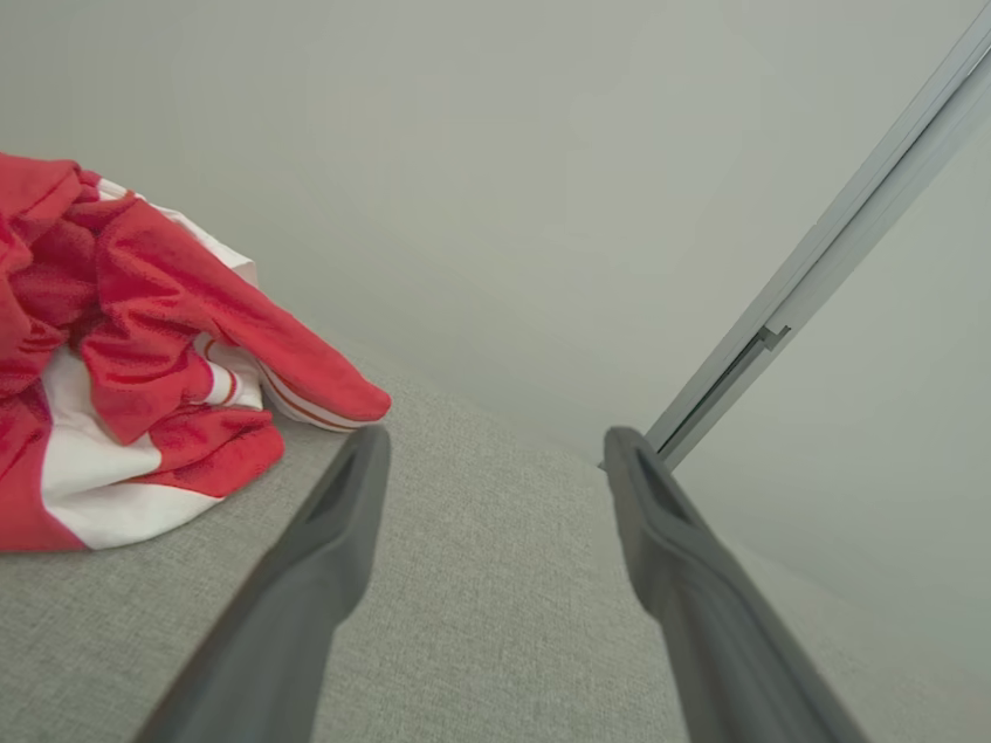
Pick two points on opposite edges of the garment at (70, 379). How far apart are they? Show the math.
True size ≈ 13.6 cm
Edges: (52, 161), (84, 547)
Size in the image = sqrt((84 - 52)^2 + (547 - 161)^2) = 387 px
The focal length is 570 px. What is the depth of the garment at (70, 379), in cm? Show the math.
Distance from the camera = focal length * true size / size in the image = 570 * 13.6 / 387 = 20.0 cm
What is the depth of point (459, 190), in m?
0.632
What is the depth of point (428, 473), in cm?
33.5
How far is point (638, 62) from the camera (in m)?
0.561
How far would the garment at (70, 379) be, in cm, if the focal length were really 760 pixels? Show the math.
Distance from the camera = focal length * true size / size in the image = 760 * 13.6 / 387 = 26.7 cm
